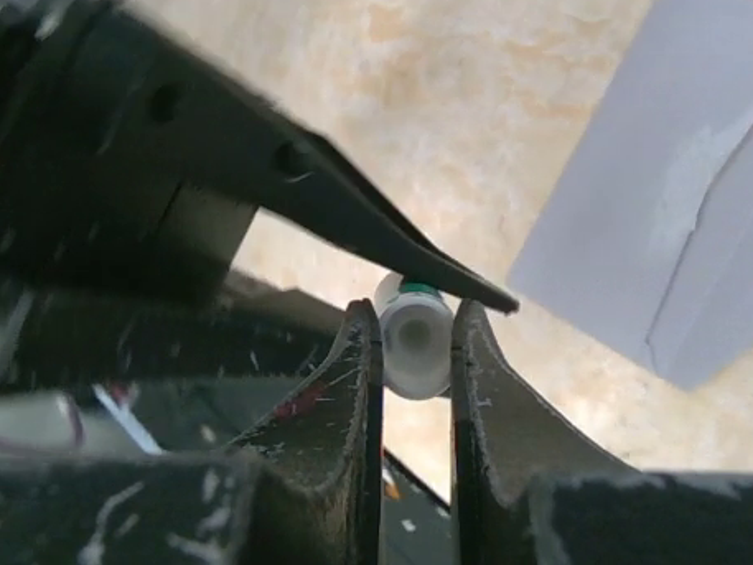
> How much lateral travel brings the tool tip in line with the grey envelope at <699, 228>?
152 mm right
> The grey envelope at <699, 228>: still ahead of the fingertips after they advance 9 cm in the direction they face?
yep
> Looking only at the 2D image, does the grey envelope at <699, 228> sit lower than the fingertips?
nope
